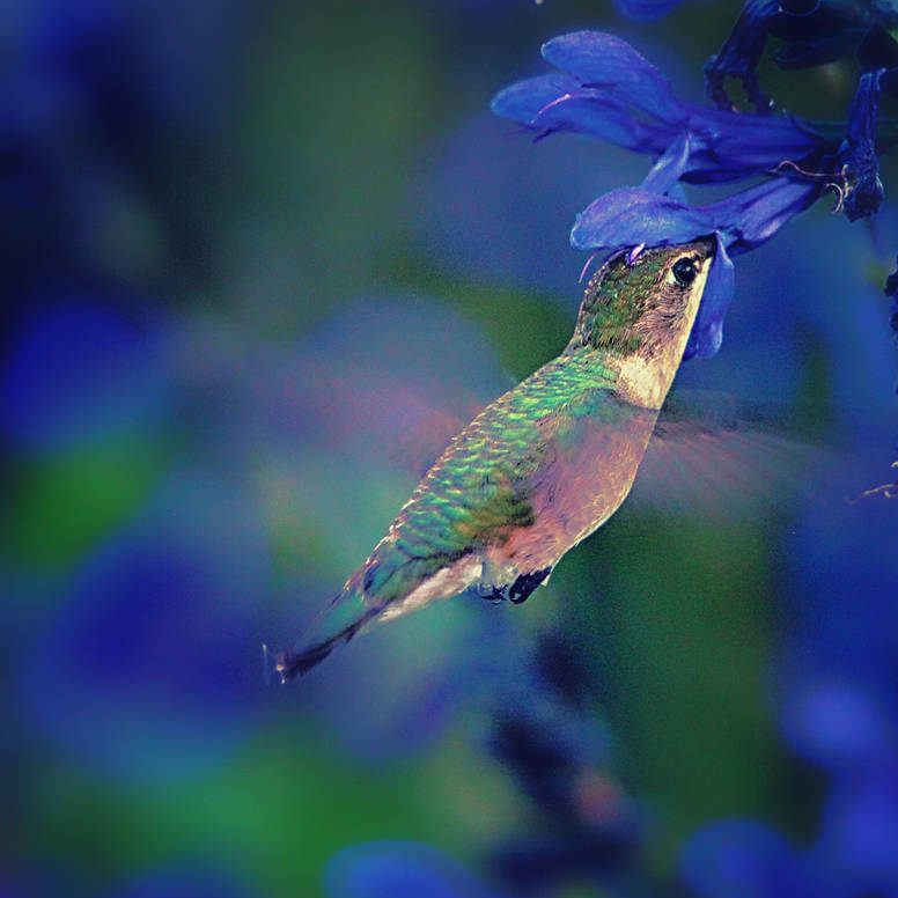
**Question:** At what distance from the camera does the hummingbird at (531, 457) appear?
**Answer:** 17 centimetres

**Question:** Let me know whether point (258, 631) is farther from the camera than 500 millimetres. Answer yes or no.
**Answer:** No

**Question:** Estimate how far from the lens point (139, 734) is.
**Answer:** 19 centimetres

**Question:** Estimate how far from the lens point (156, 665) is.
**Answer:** 19 centimetres

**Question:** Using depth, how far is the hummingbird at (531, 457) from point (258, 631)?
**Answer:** 5 centimetres

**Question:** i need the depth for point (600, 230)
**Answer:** 16 centimetres

